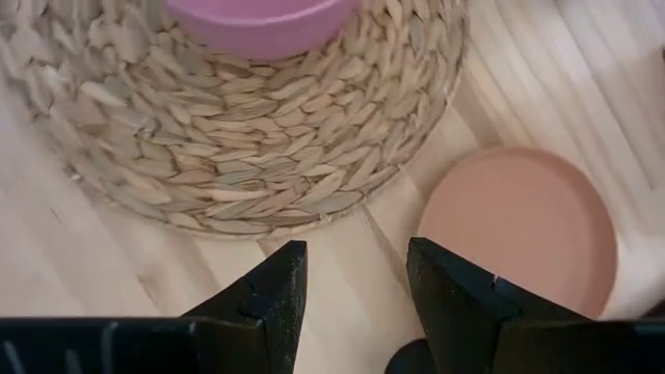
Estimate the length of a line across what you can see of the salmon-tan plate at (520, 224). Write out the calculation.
Physical size: about 17.5 cm
Edges: (446, 176), (617, 259)
Apparent size = sqrt((617 - 446)^2 + (259 - 176)^2) = 190 px
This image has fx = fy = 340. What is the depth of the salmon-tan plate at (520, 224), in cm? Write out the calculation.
Depth = focal length * physical size / apparent size = 340 * 17.5 / 190 = 31.3 cm
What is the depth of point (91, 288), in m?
0.25
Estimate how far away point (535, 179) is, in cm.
30.6
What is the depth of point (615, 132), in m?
0.32
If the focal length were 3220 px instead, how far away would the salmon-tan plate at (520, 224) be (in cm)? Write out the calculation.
Depth = focal length * physical size / apparent size = 3220 * 17.5 / 190 = 296.6 cm
